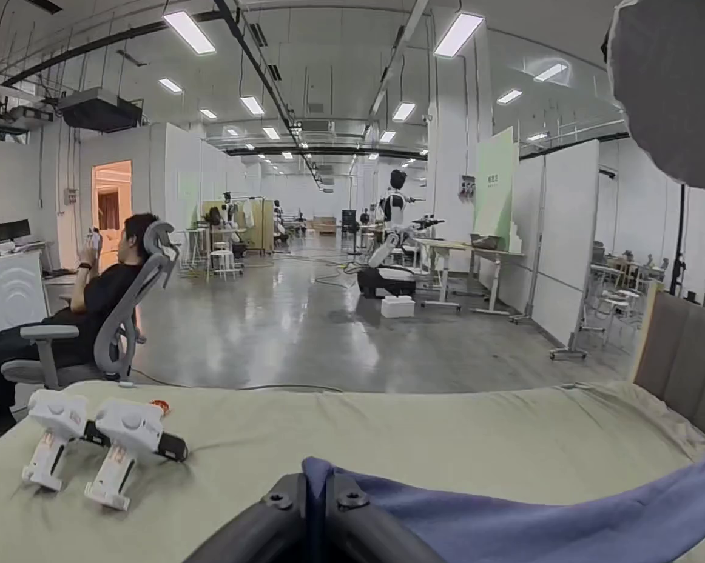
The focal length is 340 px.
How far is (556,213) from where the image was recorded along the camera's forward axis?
114.01 inches

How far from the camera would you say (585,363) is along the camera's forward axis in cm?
239.8

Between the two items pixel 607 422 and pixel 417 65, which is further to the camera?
pixel 417 65

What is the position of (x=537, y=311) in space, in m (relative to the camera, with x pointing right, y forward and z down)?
(1.900, 3.224, 0.253)

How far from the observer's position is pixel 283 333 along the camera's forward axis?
9.489 ft

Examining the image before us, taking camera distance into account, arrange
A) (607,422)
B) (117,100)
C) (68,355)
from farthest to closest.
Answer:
(117,100) → (68,355) → (607,422)

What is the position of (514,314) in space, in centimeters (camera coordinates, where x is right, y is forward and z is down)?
(183.4, 363.2, 32.5)

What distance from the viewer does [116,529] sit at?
1.199ft

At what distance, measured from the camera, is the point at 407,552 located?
5.9cm

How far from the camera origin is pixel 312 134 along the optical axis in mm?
7269

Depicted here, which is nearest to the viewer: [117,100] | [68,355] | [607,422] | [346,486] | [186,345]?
[346,486]

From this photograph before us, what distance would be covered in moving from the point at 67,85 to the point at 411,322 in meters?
7.517

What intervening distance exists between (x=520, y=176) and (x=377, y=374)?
2.996 meters

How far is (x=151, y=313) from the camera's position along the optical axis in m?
3.391

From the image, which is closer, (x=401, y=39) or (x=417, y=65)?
(x=401, y=39)

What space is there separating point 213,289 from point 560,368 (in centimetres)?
416.3

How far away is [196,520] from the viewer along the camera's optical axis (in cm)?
42.9

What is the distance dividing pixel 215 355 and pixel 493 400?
6.650 feet

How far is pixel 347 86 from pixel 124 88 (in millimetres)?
4668

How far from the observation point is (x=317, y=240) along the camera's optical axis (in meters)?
7.064

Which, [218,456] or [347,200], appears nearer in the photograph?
[218,456]

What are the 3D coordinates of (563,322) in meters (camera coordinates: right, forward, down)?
(1.869, 2.682, 0.300)

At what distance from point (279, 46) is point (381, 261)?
4.959 m
